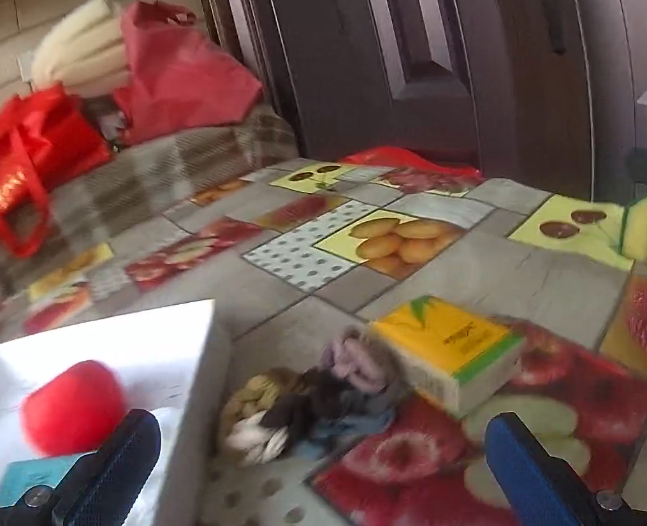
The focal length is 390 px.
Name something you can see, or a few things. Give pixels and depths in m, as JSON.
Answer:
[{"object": "fruit-patterned tabletop", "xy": [455, 269], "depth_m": 0.297}, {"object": "teal packet", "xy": [28, 476], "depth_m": 0.138}, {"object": "yellow tissue pack", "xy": [449, 358], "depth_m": 0.171}, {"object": "white tray", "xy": [174, 454], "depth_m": 0.140}, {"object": "yellow sponge", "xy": [646, 224], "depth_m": 0.227}, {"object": "dark door", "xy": [455, 20], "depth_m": 0.613}]

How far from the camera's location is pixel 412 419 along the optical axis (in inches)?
7.01

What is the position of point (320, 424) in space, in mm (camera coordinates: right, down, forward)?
(-1, 73, 168)

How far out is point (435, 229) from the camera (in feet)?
1.188

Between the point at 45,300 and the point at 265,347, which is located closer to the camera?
the point at 265,347

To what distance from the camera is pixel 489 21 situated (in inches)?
21.51

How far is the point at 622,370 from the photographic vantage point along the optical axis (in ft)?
0.540

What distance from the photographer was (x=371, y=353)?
18.5 cm

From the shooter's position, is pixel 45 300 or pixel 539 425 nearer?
pixel 539 425

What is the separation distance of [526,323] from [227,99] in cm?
68.4

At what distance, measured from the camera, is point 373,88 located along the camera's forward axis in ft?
2.828

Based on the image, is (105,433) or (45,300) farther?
(45,300)

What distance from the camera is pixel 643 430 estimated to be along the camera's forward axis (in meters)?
0.129

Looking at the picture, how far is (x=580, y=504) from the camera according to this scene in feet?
0.184

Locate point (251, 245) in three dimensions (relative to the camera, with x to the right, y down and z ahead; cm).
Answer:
(-7.8, -1.9, 42.1)

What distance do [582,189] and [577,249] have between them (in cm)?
25.4

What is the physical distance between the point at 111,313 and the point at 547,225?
0.436 meters

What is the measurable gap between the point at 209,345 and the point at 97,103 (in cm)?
82.3
